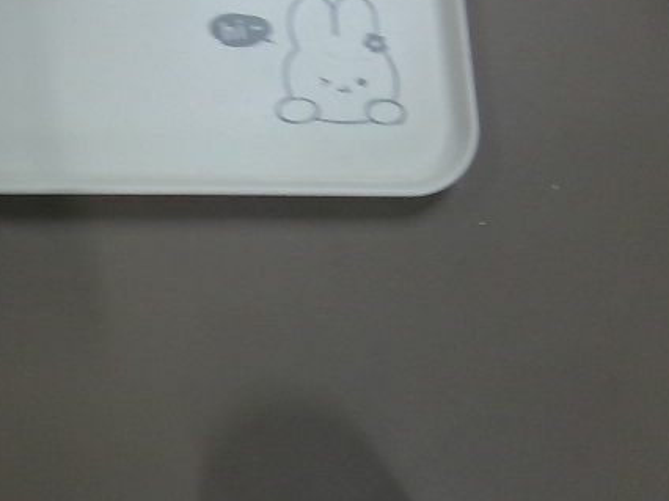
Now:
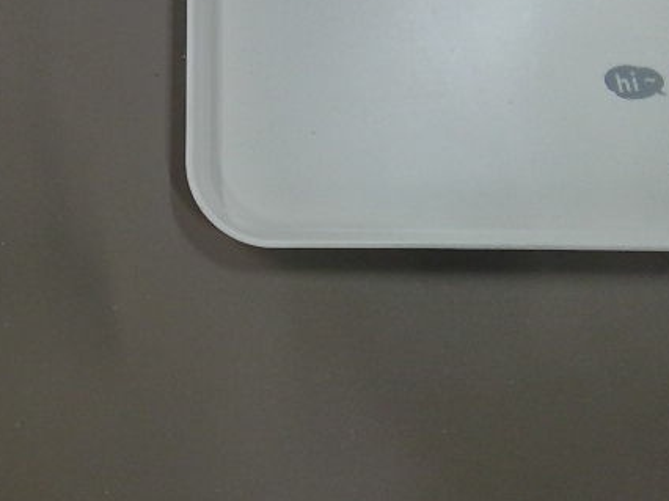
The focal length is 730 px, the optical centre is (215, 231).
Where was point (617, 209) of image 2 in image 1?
[213, 155]
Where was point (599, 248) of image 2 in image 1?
[181, 192]
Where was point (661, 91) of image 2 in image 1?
[269, 39]
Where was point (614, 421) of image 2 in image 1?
[196, 362]
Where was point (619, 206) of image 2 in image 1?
[215, 152]
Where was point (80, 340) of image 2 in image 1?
out of view
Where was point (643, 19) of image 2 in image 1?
out of view
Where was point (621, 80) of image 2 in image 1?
[226, 28]
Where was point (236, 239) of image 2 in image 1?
out of view
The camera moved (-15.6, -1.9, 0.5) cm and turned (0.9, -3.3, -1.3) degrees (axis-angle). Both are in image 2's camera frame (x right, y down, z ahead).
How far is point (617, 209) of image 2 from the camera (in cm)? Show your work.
In image 1: (213, 155)
Lens distortion: small
Without the rotation = (213, 155) rotated by (-0.9, 3.3, 1.3) degrees = (257, 167)
Disparity in x = 257 − 617 = -360 px
Pixels from centre = 257 − 215 = 42 px
Depth = (focal length × move right − pixels from centre × move ahead) / disparity = (730 × (-15.6) − 42 × 0.5) / (-360) = (-11388 − 21) / (-360) = -11409 / (-360) = 31.7 cm
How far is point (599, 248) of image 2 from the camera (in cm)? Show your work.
In image 1: (181, 192)
Lens distortion: small
Without the rotation = (181, 192) rotated by (-0.9, 3.3, 1.3) degrees = (224, 203)
Disparity in x = 224 − 599 = -375 px
Pixels from centre = 224 − 215 = 9 px
Depth = (focal length × move right − pixels from centre × move ahead) / disparity = (730 × (-15.6) − 9 × 0.5) / (-375) = (-11388 − 4.5) / (-375) = -11392.5 / (-375) = 30.4 cm
